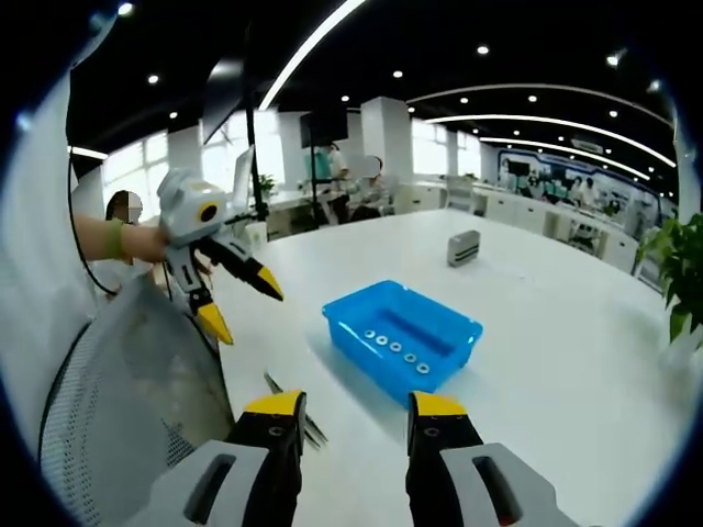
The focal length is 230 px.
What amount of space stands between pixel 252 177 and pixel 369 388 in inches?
36.27

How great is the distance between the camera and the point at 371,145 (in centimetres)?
388.2

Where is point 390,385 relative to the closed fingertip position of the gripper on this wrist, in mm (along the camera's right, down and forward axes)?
(32, 43, 89)

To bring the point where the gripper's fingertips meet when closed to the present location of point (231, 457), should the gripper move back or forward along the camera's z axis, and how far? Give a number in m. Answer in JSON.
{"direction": "back", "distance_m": 0.078}

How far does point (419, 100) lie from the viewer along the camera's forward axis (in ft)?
11.23

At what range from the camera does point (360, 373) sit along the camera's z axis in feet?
0.84

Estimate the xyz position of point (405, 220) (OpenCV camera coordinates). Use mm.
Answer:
(215, -259, 936)

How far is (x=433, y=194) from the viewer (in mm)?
3100

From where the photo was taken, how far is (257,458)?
0.161 feet

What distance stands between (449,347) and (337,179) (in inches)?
73.72

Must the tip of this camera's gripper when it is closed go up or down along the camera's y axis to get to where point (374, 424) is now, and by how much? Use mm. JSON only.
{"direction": "down", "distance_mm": 77}

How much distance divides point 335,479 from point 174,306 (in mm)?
294

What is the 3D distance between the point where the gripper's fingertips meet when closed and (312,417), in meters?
0.12

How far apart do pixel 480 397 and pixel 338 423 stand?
154mm

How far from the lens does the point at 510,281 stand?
1.404 feet

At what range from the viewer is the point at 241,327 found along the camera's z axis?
0.34 meters

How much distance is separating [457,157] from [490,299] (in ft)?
22.62

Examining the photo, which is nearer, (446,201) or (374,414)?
(374,414)

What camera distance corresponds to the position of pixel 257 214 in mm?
845

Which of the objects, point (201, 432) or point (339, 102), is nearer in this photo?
point (201, 432)

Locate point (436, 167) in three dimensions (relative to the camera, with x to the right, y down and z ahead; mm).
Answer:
(2165, -3027, 5339)

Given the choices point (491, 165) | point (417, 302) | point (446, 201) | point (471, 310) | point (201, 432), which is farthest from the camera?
point (491, 165)

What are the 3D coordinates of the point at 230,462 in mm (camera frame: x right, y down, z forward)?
(-37, 54, 46)

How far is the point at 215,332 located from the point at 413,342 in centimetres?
23.8

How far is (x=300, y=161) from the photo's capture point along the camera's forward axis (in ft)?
13.38

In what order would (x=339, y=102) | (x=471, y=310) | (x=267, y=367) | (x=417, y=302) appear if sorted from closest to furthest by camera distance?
(x=267, y=367)
(x=417, y=302)
(x=471, y=310)
(x=339, y=102)

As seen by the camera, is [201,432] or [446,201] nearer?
[201,432]
